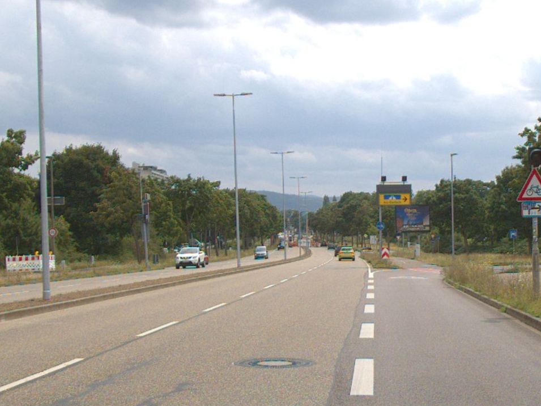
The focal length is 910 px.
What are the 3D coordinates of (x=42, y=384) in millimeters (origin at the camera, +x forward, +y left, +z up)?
(10325, 2512, -1908)

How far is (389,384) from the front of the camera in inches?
395

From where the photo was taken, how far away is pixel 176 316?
1987 centimetres

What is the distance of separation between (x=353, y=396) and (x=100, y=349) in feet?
19.0

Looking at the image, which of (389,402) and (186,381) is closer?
(389,402)

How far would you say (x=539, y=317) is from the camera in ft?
57.6

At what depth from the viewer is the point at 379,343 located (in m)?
14.3

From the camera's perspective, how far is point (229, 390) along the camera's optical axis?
9732mm

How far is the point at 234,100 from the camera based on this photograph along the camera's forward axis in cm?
5691

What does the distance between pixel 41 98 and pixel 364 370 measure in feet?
48.2

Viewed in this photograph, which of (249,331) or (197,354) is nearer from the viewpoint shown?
(197,354)

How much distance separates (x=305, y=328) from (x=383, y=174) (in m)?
51.9

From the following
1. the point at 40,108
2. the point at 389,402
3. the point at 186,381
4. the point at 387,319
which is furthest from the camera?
the point at 40,108

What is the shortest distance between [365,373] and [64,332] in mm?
7382

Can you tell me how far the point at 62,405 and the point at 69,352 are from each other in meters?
4.60

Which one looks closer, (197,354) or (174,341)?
(197,354)

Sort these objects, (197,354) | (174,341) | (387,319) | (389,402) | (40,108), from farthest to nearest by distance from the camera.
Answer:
(40,108) > (387,319) > (174,341) > (197,354) > (389,402)

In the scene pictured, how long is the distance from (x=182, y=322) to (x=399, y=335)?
5.02 meters

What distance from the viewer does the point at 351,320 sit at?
18.8 metres

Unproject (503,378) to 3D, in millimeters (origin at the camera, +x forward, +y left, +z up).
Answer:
(10414, -2715, -1944)

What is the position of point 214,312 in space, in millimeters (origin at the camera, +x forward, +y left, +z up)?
(21256, 1268, -2411)

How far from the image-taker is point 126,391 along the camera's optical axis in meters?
9.78

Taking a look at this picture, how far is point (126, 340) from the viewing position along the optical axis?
1494 centimetres
